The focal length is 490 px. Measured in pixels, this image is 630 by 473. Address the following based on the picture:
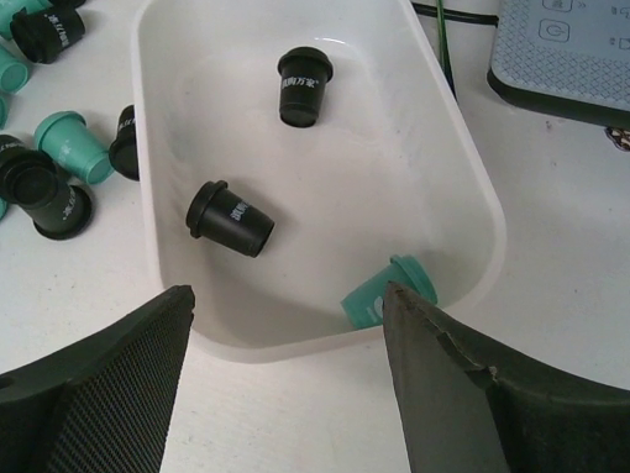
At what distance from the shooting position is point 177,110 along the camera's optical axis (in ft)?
1.056

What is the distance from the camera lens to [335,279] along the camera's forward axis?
0.278m

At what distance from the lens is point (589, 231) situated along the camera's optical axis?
0.969 feet

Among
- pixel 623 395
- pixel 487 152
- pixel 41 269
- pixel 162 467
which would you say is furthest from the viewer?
pixel 487 152

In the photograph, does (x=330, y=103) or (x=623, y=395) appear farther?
(x=330, y=103)

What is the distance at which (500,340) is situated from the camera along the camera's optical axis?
26.7cm

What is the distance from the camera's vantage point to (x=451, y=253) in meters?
0.270

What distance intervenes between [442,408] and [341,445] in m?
0.165

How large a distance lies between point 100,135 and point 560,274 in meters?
0.302

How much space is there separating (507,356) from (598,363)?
21.1 centimetres

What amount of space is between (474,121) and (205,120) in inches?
7.07

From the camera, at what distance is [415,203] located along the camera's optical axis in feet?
0.973

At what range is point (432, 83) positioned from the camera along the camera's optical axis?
261 mm

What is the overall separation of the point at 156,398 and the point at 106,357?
28 mm

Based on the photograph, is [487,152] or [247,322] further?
[487,152]

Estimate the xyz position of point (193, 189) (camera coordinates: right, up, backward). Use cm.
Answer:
(-7.6, 2.9, -30.0)

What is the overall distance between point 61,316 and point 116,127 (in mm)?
133

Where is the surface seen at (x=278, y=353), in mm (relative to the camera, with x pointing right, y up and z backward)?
(-15, -48, -198)

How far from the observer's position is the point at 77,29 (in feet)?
1.137

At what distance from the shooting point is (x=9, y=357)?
0.847 ft

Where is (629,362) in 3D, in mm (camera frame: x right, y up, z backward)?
(166, -67, -263)

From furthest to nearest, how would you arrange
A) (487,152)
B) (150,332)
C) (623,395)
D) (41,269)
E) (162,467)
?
(487,152) > (41,269) > (162,467) > (150,332) > (623,395)

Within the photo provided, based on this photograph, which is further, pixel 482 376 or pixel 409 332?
pixel 409 332
